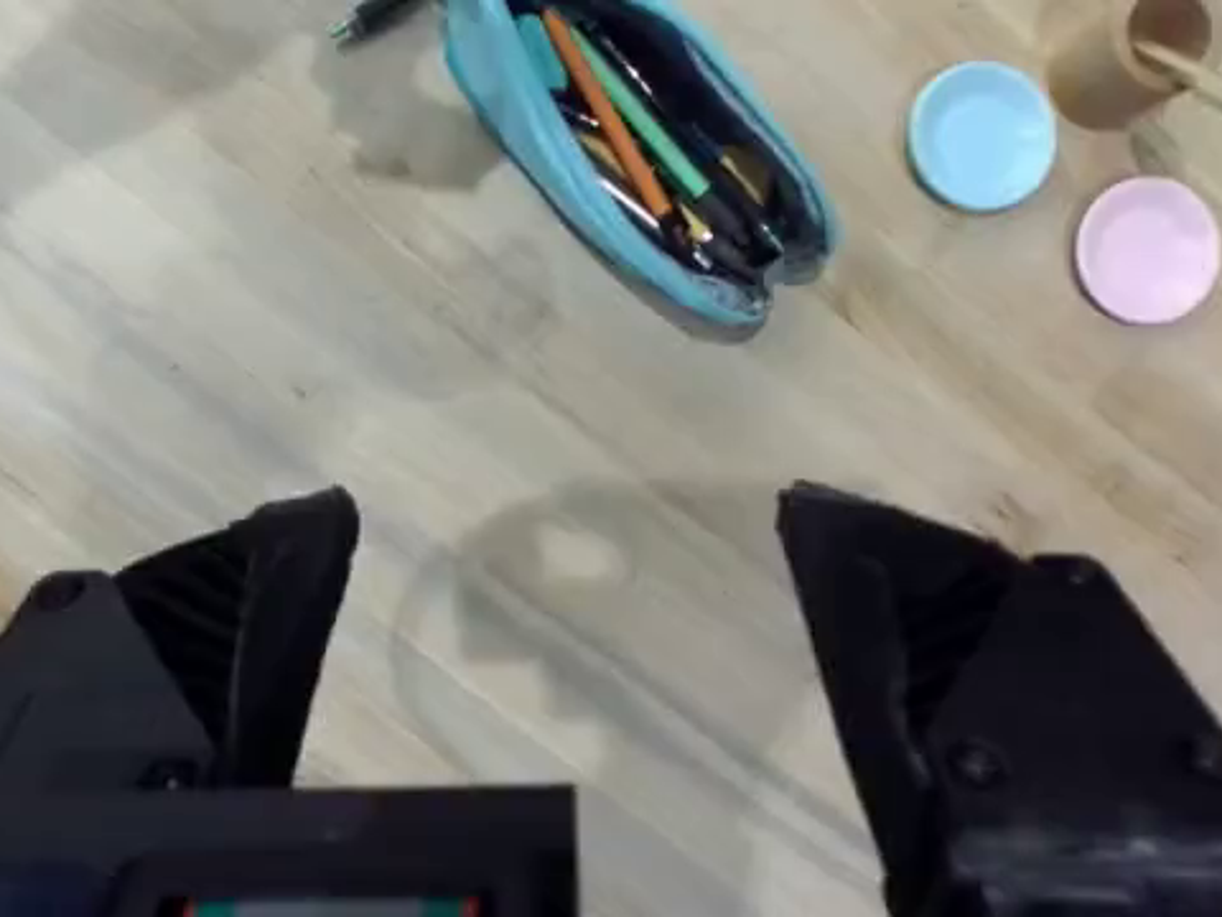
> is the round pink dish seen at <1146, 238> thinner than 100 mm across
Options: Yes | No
Yes
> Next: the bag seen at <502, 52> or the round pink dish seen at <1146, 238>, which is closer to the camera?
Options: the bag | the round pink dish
the bag
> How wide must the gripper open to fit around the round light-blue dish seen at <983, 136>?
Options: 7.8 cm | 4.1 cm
7.8 cm
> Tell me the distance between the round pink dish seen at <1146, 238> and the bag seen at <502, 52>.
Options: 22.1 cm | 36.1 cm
36.1 cm
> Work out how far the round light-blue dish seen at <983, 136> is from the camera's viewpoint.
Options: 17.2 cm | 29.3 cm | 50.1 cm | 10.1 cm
50.1 cm
